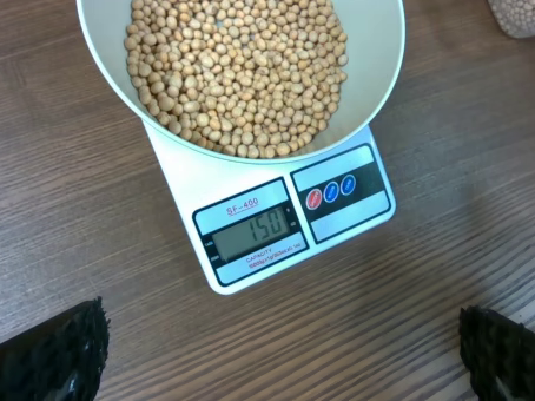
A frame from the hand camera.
1. Determine the left-right offset of the white scale at (272,212) from the fingertips. Tell me briefly.
1.4cm to the left.
2. What's the along-axis gap between the gripper tips and the white scale at (272,212)? Tell me briefly.
The white scale at (272,212) is 16.3cm ahead.
